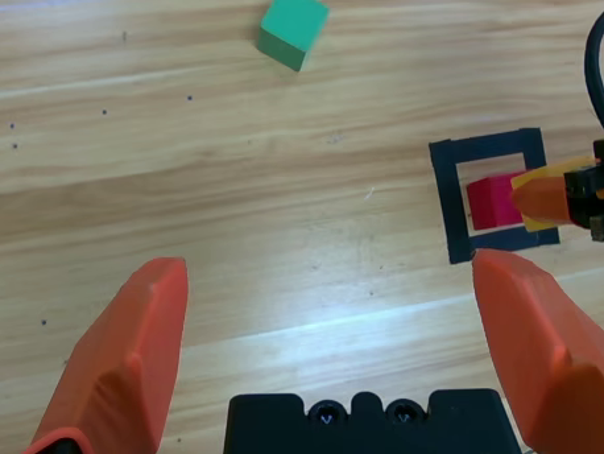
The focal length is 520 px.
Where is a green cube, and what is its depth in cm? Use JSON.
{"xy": [296, 16], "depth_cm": 38.5}
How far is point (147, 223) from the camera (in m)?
0.405
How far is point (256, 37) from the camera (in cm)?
42.2
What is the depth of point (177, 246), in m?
0.407
